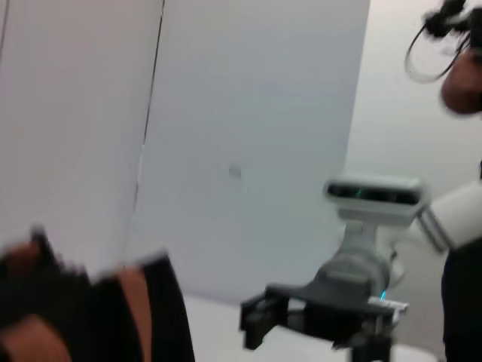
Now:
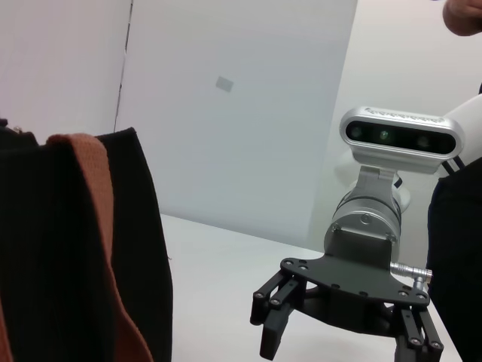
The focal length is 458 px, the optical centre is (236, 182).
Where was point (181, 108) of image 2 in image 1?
[196, 197]
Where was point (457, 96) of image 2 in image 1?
[459, 169]
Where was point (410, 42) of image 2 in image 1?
[409, 119]
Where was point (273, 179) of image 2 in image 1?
[286, 263]
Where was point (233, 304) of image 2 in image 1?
out of view
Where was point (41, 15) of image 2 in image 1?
[72, 128]
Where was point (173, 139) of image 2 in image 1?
[189, 227]
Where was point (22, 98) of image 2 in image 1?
[53, 202]
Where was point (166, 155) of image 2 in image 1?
[182, 242]
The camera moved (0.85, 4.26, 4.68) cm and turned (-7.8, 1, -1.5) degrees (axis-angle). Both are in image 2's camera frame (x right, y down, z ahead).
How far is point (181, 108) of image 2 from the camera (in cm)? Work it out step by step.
Same point in image 1: (196, 197)
Lens distortion: small
Without the rotation = (196, 197) rotated by (7.8, -1, 1.5) degrees = (188, 133)
Shift in y = 133 − 108 = 25 px
Pixels from centre = 133 − 182 = -49 px
Depth = (focal length × move down − pixels from centre × move ahead) ÷ shift = (458 × 4.26 − (-49) × 4.68) ÷ 25 = (1951.08 − (-229.32)) ÷ 25 = 2180.4 ÷ 25 = 87.2 cm
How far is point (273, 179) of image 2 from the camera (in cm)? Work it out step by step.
Same point in image 1: (286, 263)
Lens distortion: small
Without the rotation = (286, 263) rotated by (7.8, -1, 1.5) degrees = (276, 201)
Shift in y = 201 − 179 = 22 px
Pixels from centre = 201 − 182 = 19 px
Depth = (focal length × move down − pixels from centre × move ahead) ÷ shift = (458 × 4.26 − 19 × 4.68) ÷ 22 = (1951.08 − 88.92) ÷ 22 = 1862.16 ÷ 22 = 84.6 cm
